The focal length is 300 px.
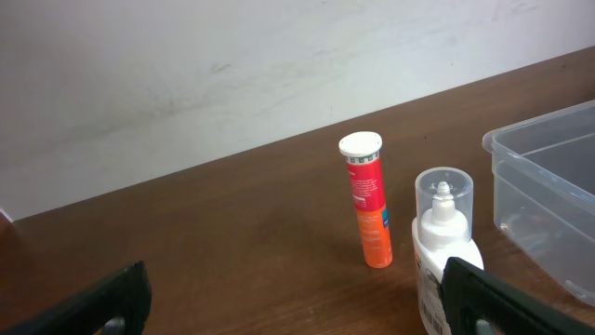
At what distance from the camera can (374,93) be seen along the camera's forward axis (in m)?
0.623

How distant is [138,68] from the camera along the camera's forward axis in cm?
53.0

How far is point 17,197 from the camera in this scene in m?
0.598

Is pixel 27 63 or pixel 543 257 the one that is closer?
pixel 543 257

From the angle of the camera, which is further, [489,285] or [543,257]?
[543,257]

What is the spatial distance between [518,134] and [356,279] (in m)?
0.202

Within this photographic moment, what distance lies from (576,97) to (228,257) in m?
0.592

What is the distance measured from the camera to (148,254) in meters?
0.416

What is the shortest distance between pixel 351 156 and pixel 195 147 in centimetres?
45.2

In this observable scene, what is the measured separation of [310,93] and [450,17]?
30.6 cm

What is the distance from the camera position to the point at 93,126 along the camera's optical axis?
1.839ft

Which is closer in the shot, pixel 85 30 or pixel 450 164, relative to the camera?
pixel 450 164

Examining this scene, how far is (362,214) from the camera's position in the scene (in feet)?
0.880

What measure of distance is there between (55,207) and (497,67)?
38.58 inches

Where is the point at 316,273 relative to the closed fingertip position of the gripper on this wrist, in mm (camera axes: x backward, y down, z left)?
(-221, 76, -20)

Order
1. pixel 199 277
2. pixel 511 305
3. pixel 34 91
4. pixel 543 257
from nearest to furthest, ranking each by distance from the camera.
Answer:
pixel 511 305 → pixel 543 257 → pixel 199 277 → pixel 34 91

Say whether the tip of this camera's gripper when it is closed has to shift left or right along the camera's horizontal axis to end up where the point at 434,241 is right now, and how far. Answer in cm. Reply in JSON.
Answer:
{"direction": "right", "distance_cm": 8.3}

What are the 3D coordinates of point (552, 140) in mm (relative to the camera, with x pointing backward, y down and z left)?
(-281, -26, -239)

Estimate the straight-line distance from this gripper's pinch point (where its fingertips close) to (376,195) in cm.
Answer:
17.1

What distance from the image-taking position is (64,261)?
453 millimetres

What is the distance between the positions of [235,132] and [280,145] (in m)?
0.094

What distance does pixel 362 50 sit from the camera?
581 millimetres

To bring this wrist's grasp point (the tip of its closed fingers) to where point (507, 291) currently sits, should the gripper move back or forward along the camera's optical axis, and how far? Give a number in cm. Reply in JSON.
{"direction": "back", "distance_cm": 2.6}

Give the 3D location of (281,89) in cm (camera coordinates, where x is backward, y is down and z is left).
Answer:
(-58.9, -15.3, 3.4)

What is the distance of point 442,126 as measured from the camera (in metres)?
0.515

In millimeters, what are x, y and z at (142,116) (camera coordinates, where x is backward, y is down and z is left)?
(-568, -98, 295)

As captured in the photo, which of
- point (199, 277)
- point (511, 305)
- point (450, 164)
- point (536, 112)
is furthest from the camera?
point (536, 112)
